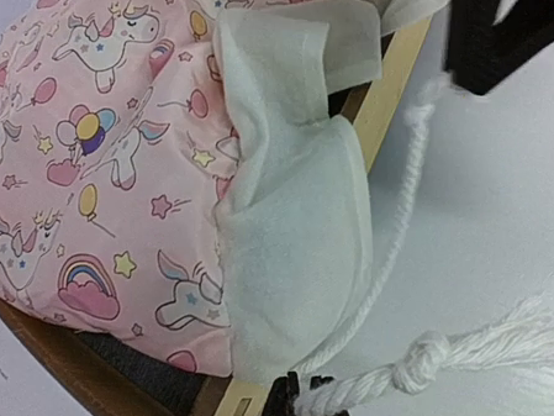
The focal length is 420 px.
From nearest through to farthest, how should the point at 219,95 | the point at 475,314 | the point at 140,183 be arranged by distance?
the point at 140,183 → the point at 219,95 → the point at 475,314

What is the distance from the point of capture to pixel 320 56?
0.18 metres

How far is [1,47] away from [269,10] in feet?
0.90

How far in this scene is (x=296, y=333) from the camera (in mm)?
170

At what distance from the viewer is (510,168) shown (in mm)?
261

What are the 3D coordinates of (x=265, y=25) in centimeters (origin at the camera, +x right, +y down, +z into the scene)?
(-0.6, -8.3, 18.0)

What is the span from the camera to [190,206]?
0.16m

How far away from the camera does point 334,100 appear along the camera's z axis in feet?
0.68

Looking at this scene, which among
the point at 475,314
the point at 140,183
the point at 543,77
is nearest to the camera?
the point at 140,183

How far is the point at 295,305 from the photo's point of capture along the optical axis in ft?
0.56

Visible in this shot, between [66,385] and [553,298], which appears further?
[553,298]

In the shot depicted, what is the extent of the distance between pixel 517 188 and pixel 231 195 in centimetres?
20.1

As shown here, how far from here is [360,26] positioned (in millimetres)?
196

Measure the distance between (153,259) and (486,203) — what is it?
8.42 inches

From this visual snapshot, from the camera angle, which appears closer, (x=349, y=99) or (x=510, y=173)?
(x=349, y=99)

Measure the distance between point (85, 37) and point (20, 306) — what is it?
15.7 cm

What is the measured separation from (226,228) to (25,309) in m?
0.14

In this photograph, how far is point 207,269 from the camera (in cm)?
15.8

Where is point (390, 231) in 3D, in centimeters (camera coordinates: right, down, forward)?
(7.6, 1.6, 27.6)

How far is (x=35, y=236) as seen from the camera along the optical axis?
7.97 inches

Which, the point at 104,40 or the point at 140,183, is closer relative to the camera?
the point at 140,183

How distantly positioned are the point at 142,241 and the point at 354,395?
0.363ft

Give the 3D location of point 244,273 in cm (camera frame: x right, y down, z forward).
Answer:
(-1.3, 2.6, 16.3)
